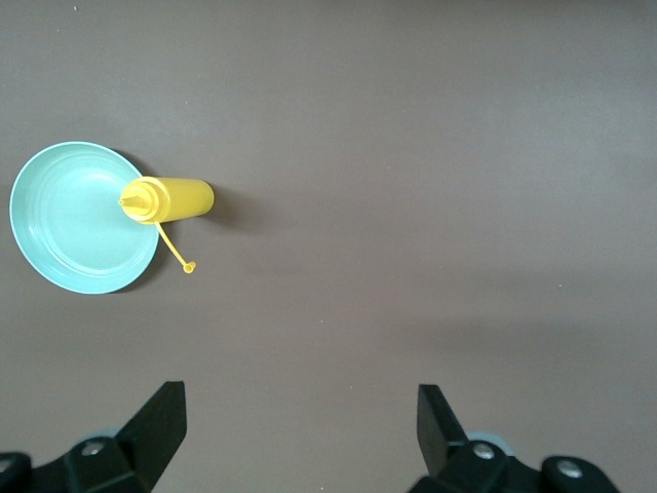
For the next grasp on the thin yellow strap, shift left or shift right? Left
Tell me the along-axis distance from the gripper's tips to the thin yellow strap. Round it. 10 inches
